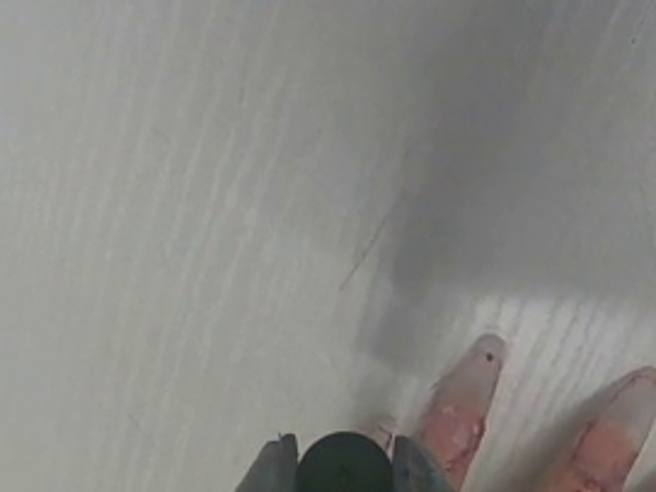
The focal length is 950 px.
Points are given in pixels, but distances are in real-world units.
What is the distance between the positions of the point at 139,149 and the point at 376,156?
1.86 inches

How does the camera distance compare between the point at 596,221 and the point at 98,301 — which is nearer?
the point at 596,221

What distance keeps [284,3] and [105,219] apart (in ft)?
0.19

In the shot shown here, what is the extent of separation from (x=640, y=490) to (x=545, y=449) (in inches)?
0.77

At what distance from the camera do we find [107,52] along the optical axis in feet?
0.60

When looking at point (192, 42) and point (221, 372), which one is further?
point (221, 372)

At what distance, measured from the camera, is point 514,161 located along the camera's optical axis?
0.547 feet

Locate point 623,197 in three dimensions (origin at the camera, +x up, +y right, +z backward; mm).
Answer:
(8, 51, -163)

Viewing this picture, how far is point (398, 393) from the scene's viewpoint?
18.9 centimetres

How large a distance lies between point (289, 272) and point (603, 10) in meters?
0.07

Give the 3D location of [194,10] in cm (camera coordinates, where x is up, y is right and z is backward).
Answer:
(4.1, -2.4, -17.4)

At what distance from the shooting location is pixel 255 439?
203 mm

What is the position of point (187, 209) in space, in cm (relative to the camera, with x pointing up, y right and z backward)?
(0.7, -2.7, -18.8)

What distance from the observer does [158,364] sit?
203mm

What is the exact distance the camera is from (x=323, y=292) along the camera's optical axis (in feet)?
0.61

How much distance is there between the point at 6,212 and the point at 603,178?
12.1 cm

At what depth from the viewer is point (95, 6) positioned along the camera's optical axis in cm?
17.9

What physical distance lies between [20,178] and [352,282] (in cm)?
7.2

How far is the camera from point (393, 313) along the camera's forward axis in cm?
18.3

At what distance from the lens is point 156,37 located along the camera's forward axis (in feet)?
0.58

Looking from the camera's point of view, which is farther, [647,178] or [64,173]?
[64,173]
